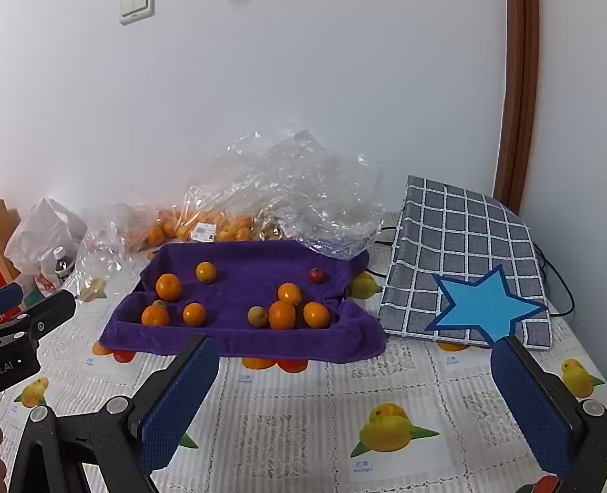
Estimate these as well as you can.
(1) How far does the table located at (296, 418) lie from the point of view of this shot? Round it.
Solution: 0.31 m
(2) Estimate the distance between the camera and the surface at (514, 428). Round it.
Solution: 0.24 m
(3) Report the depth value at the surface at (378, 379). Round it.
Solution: 0.33 m
